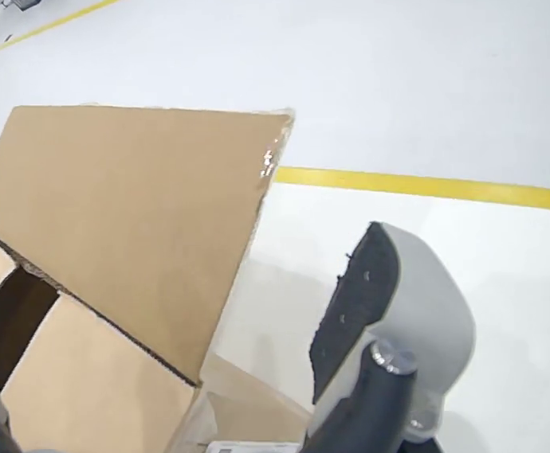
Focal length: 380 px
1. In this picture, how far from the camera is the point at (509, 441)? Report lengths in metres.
0.239 m
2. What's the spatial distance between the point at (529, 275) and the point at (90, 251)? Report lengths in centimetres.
26.9 cm
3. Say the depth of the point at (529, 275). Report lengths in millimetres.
271 mm
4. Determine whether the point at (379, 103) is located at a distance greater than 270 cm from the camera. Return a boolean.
false
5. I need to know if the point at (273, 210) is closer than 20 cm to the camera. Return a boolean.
false
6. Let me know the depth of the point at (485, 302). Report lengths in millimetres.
274 mm
